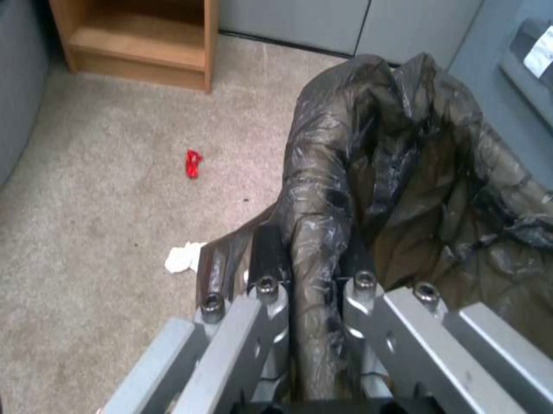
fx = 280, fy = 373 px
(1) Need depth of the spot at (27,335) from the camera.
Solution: 19.2 in
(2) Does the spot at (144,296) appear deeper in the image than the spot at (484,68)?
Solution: No
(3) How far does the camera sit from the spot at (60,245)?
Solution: 22.7 in
